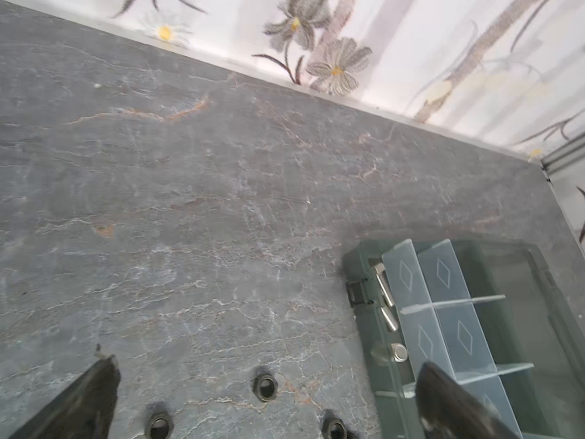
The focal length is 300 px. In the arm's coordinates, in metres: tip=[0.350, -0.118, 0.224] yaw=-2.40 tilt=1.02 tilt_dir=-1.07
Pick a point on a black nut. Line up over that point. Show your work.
Black nut: pixel (159, 427)
Going straight down, the gripper lands at: (179, 378)
Offset right in the image ≈ -0.012 m
Offset up in the image ≈ -0.032 m
Image right, in the arm's axes = (cos(yaw), sin(yaw)) = (cos(-2.40), sin(-2.40)) = (-0.737, -0.675)
Image up, in the arm's axes = (-sin(yaw), cos(yaw)) = (0.675, -0.737)
Move = offset right × image right + offset up × image up = -0.012 × (-0.737, -0.675) + (-0.032) × (0.675, -0.737) = (-0.013, 0.032) m
New position = tip + move = (0.350, -0.118) + (-0.013, 0.032) = (0.337, -0.086) m
Distance to move = √((-0.013)² + 0.032²) = 0.035 m
Already lined up (within 0.02 m)? 0.035 ≥ 0.02, so no
